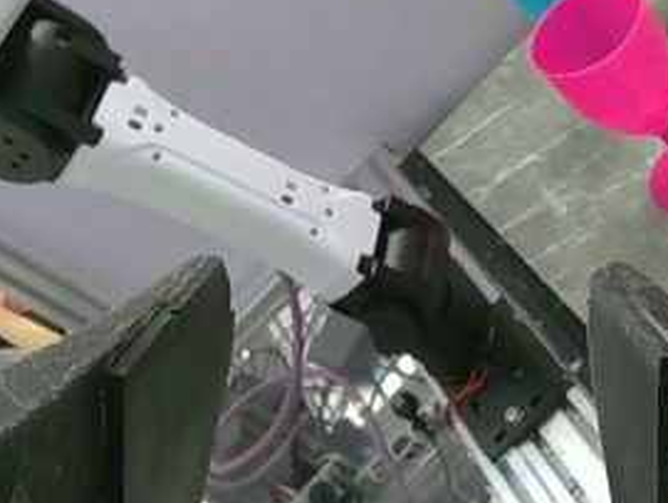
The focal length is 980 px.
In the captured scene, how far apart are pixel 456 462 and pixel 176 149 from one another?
1.011 ft

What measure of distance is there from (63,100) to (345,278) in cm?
21.0

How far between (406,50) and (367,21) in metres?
0.054

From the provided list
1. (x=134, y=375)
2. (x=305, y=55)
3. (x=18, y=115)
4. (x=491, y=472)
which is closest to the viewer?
(x=134, y=375)

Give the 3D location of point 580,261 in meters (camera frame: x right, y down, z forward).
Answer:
(0.187, 0.008, 0.726)

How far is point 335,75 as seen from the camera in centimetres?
92.7

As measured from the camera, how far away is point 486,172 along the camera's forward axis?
85.8 cm

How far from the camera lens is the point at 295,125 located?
942 mm

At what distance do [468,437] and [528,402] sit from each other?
0.177 feet

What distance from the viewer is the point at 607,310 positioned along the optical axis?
12.2cm

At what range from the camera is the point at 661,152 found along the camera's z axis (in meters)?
0.726

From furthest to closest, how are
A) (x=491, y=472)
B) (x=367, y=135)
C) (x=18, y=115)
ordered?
(x=367, y=135) > (x=491, y=472) > (x=18, y=115)

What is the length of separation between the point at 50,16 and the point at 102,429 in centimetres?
48.4

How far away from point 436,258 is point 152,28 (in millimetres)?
356

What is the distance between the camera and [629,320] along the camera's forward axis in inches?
4.34

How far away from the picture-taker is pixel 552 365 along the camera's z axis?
10.0 centimetres

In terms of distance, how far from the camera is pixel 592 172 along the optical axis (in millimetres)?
767

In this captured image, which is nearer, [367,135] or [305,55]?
[305,55]

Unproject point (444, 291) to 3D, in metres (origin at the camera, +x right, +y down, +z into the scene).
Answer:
(0.077, 0.027, 0.675)

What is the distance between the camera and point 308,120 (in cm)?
94.3

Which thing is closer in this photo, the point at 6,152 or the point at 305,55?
the point at 6,152

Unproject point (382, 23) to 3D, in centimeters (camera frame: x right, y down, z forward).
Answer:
(4.6, -21.7, 91.5)

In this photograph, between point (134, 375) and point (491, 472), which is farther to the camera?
point (491, 472)
